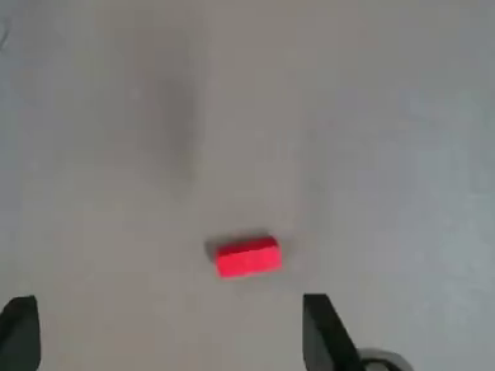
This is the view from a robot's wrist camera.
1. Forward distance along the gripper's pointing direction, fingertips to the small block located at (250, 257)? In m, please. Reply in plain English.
The approach depth from the fingertips to the small block located at (250, 257) is about 0.085 m.
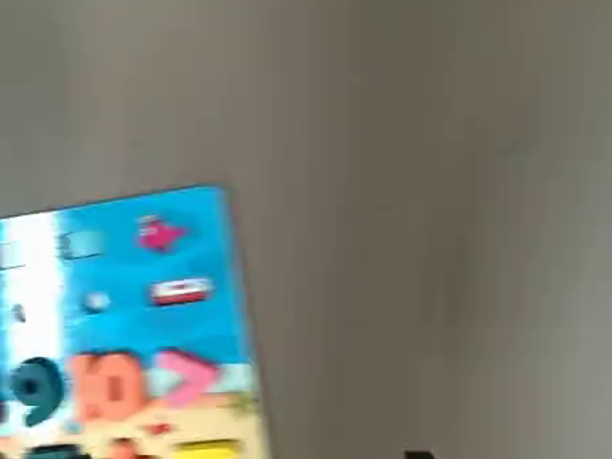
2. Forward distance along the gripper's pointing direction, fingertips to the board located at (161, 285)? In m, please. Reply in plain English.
The approach depth from the fingertips to the board located at (161, 285) is about 0.128 m.
